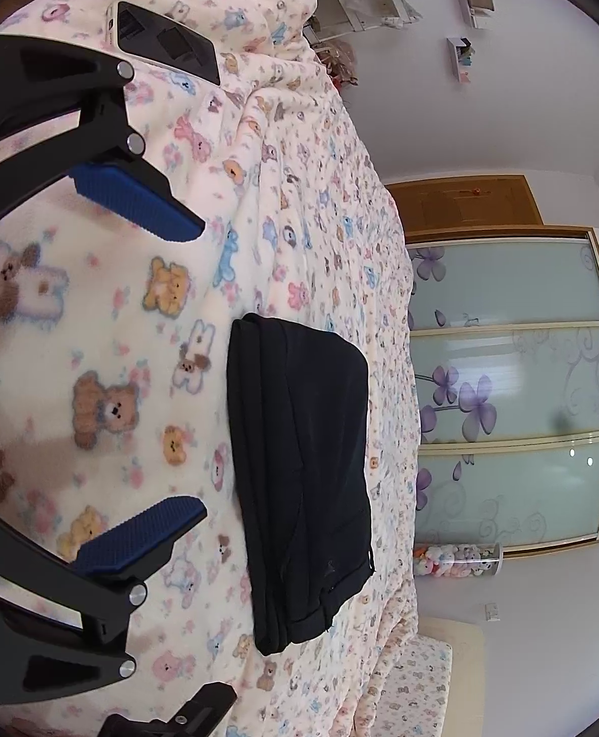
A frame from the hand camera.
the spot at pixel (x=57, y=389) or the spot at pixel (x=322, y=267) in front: the spot at pixel (x=57, y=389)
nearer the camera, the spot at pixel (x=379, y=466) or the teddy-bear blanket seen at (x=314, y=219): the teddy-bear blanket seen at (x=314, y=219)
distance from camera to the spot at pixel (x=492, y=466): 1820 mm
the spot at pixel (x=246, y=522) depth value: 212 mm
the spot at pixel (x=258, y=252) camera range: 248 mm
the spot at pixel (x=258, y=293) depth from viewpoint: 244 mm
